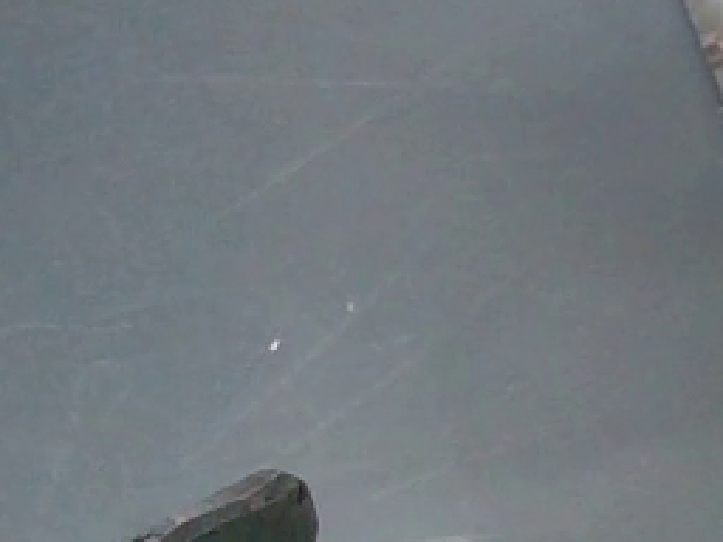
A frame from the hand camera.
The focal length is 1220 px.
Given 0.16m, is point <357, 43> nearer the camera than that?
No.
Calculate the distance from point <173, 430> to point <357, 43>.
About 0.102m.
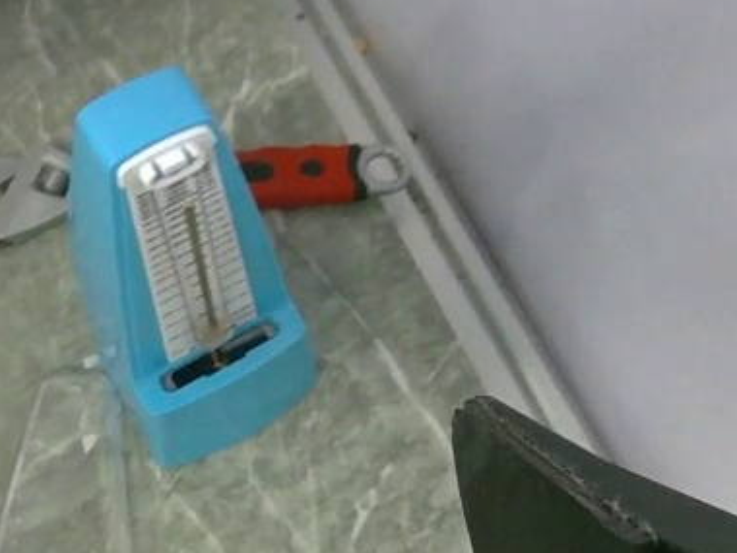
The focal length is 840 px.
Given 0.86m, is point <732, 365> nearer the camera than that?
Yes.
Calculate the distance from point <652, 315> to point <183, 231>.
About 0.215m.
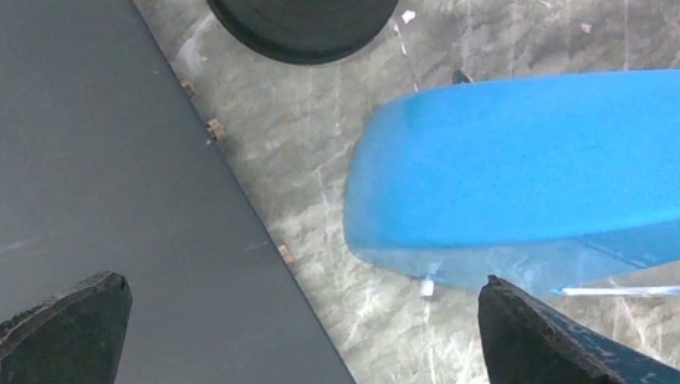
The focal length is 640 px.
Given 0.6m, is point <137, 66> nearer the camera than that?
Yes.
Calculate the distance from point <137, 66> to point <505, 91>.
About 0.153m.
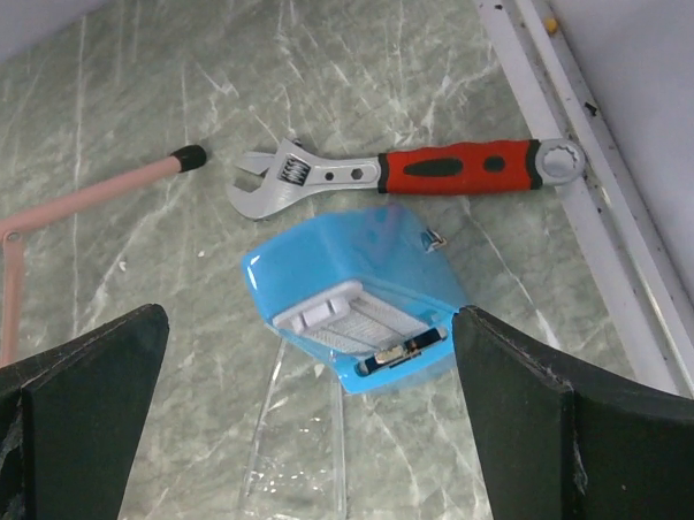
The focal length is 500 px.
Given 0.04m, is point <669, 410> nearer the camera than that?
No.
Calculate the distance from point <121, 258> to point <231, 411>.
About 0.164m.
